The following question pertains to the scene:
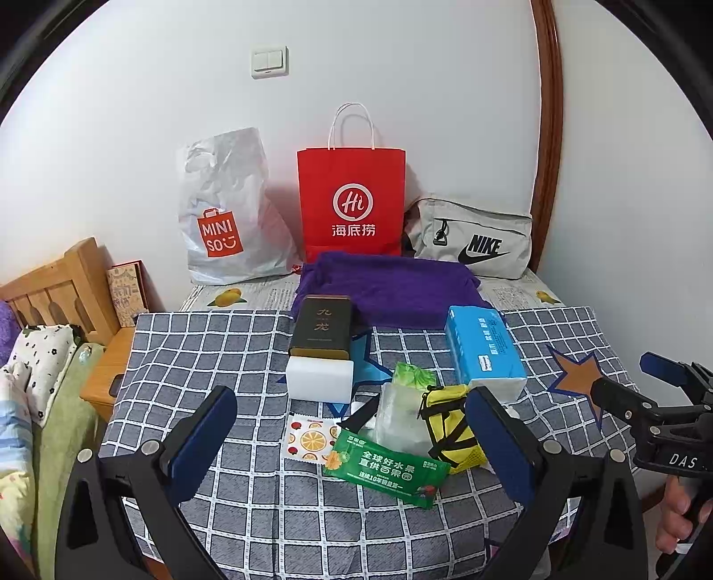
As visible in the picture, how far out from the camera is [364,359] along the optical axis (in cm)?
40.5

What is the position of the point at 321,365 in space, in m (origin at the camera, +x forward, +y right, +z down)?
(0.321, -0.037, 0.066)

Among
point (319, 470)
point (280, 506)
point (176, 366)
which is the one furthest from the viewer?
point (176, 366)

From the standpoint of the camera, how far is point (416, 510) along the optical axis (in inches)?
8.74

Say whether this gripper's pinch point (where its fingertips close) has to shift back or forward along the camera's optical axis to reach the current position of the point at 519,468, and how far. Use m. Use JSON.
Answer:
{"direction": "back", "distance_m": 0.070}

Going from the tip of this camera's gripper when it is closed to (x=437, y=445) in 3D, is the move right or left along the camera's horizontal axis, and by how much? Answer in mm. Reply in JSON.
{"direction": "right", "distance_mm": 90}

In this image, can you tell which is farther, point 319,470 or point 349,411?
point 349,411

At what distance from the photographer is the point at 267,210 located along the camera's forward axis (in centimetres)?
50.9

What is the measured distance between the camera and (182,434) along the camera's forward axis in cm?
6.9

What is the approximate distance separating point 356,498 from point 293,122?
0.733 m

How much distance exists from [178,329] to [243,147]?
0.354m

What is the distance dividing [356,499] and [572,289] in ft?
2.630

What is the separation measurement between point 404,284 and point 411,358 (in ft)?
0.694

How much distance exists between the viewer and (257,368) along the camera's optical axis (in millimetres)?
378

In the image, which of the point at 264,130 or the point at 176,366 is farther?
the point at 264,130

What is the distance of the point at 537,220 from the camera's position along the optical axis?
705mm

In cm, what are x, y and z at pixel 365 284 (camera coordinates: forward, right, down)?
(56.8, 2.8, -5.2)

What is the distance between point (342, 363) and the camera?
0.326 metres

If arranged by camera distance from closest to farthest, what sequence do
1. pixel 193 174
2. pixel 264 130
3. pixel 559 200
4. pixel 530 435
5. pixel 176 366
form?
pixel 530 435 < pixel 176 366 < pixel 193 174 < pixel 264 130 < pixel 559 200

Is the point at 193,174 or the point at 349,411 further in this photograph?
the point at 193,174

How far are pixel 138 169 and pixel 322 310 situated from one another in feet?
2.295

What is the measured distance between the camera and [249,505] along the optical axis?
220mm

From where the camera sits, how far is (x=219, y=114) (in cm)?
49.6

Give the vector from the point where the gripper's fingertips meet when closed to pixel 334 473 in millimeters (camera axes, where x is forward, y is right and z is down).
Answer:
(126, -19, 140)

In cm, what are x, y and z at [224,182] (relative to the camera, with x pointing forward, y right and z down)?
(42.9, -23.5, -23.6)

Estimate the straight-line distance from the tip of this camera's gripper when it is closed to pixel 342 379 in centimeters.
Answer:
19.1

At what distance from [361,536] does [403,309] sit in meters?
0.337
